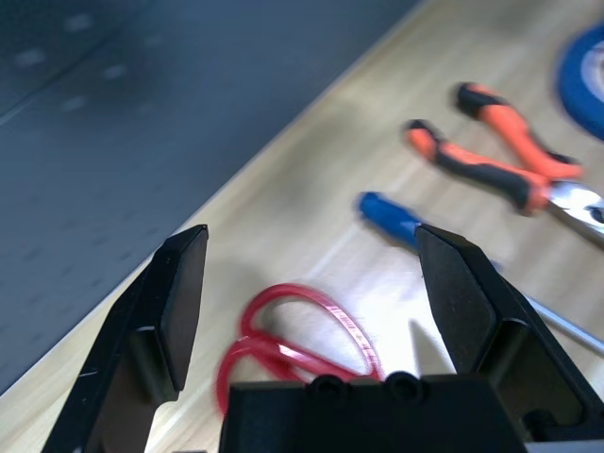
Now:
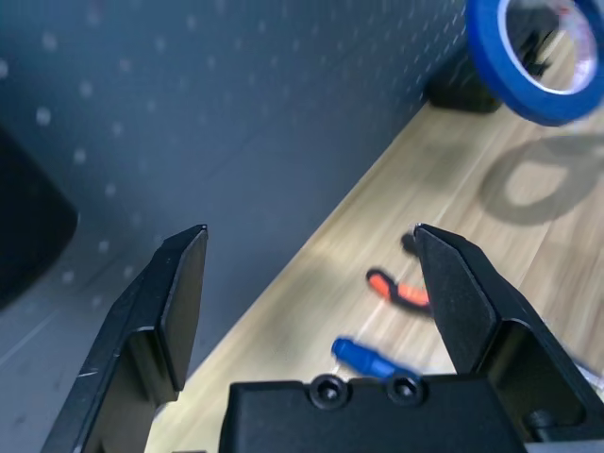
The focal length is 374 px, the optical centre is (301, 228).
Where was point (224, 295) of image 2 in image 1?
[235, 131]
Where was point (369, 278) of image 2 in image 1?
[408, 133]
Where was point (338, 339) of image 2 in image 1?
[366, 194]
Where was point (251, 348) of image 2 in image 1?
[263, 197]
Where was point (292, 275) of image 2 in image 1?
[314, 121]
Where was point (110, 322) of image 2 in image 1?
on the gripper
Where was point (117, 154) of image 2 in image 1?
out of view
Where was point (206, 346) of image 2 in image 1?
[211, 189]
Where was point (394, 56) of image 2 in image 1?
out of view
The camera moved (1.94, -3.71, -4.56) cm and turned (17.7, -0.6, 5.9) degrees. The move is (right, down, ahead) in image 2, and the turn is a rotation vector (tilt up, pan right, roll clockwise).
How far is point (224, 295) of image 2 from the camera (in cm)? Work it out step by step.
Same point in image 1: (235, 131)
Lens distortion: small
Corrected for the turn = (235, 131) rotated by (-17.7, 0.6, -5.9) degrees = (237, 255)
Parallax in y = 255 - 295 = -40 px
Pixels from centre = 255 - 228 = 27 px
Depth = (focal length * move down - pixels from centre * move ahead) / parallax = (374 * (-3.71) - 27 * (-4.56)) / (-40) = (-1387.54 - (-123.12)) / (-40) = -1264.42 / (-40) = 31.6 cm
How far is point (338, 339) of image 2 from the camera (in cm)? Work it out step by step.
Same point in image 1: (366, 194)
Lens distortion: small
Corrected for the turn = (366, 194) rotated by (-17.7, 0.6, -5.9) degrees = (373, 304)
Parallax in x = 373 - 338 = 35 px
Pixels from centre = 373 - 301 = 72 px
Depth = (focal length * move right - pixels from centre * move ahead) / parallax = (374 * 1.94 - 72 * (-4.56)) / 35 = (725.56 - (-328.32)) / 35 = 1053.88 / 35 = 30.1 cm
